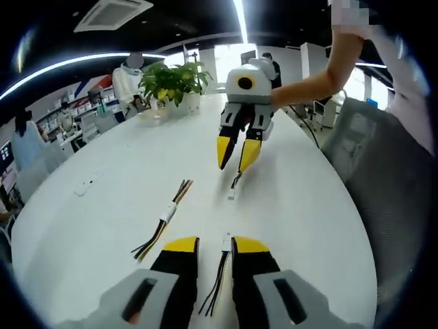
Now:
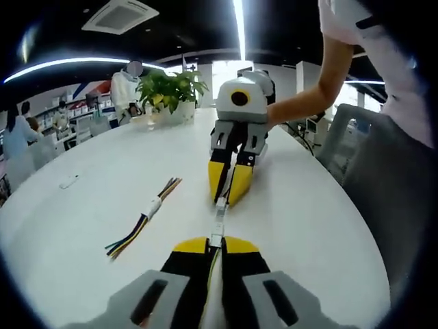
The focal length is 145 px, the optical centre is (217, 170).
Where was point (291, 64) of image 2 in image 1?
[295, 46]
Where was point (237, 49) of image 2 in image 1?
[239, 33]
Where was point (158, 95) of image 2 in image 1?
[162, 90]
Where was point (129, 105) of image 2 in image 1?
[133, 97]
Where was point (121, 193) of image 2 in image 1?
[138, 198]
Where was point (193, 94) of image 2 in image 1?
[197, 84]
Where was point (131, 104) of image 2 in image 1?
[135, 96]
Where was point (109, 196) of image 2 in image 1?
[126, 201]
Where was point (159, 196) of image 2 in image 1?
[173, 201]
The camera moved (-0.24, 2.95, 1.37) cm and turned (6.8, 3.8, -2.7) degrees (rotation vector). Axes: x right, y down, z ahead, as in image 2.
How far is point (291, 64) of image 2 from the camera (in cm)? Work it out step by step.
Match in image 1: (295, 46)
Lens distortion: too large to triangulate
Estimated depth: about 393.5 cm
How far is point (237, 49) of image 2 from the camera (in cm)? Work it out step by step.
Match in image 1: (239, 33)
Lens distortion: too large to triangulate
Estimated depth: about 373.2 cm
